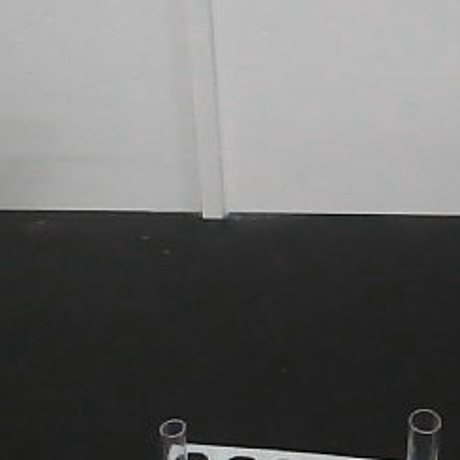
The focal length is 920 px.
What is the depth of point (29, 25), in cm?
99.5
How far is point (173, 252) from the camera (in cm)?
100.7
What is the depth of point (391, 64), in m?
1.00
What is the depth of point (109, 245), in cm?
101.6
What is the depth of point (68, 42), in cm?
99.6
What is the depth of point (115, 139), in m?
1.04
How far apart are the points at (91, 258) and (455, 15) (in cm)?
46.7
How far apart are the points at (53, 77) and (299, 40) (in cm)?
27.7
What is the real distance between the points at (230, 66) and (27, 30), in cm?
22.1
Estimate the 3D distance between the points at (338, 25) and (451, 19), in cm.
11.9
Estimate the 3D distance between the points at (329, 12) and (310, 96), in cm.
9.8
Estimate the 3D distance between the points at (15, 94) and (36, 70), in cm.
4.1
